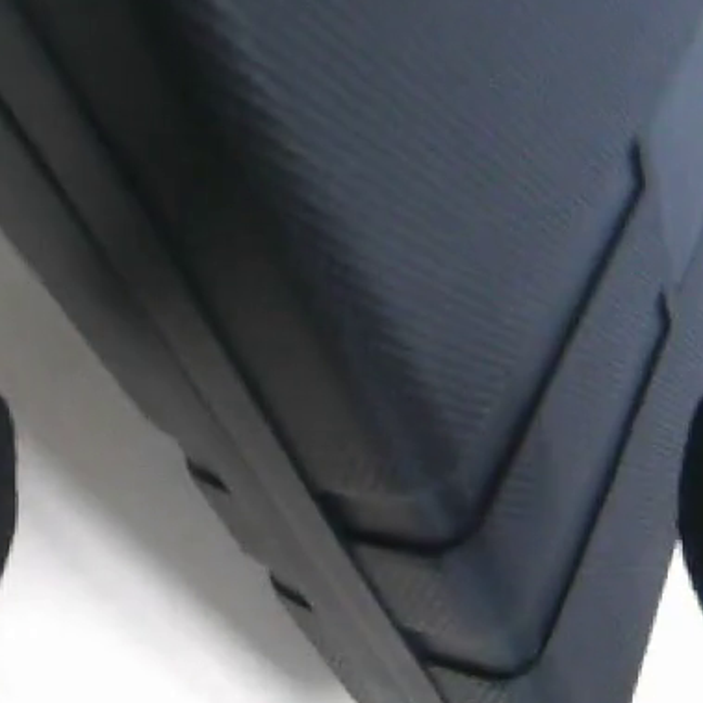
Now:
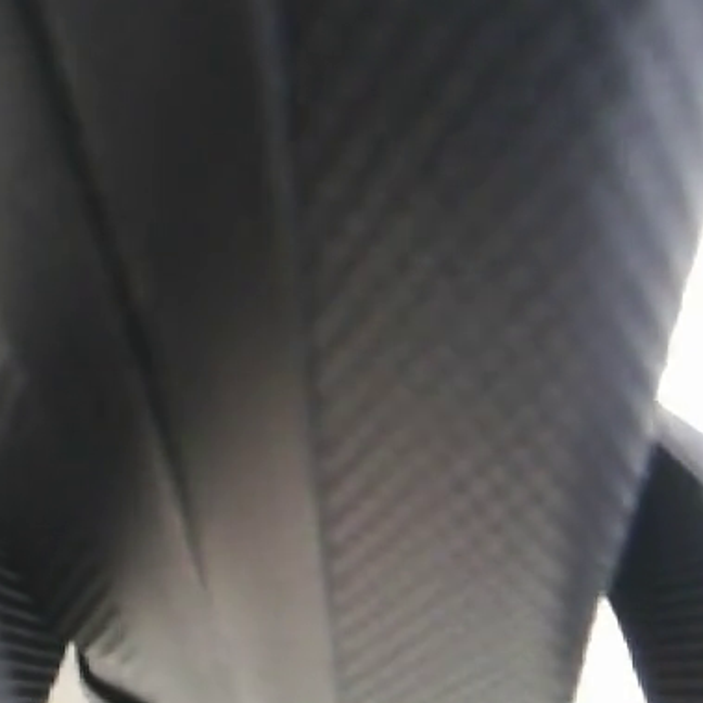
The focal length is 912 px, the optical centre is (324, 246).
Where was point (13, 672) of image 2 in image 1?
on the gripper
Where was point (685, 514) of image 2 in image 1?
on the gripper
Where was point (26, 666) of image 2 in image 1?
on the gripper
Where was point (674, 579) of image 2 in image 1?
on the gripper
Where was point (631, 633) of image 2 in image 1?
on the gripper
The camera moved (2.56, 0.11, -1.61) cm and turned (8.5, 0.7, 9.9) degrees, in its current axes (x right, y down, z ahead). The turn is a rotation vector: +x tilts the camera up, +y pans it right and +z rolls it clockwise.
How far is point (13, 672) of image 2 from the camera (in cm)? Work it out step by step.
Match in image 1: it moves with the camera, so can't triangulate
Depth ~ 9.1 cm
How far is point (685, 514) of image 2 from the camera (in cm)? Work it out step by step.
Match in image 1: it moves with the camera, so can't triangulate
Depth ~ 9.3 cm
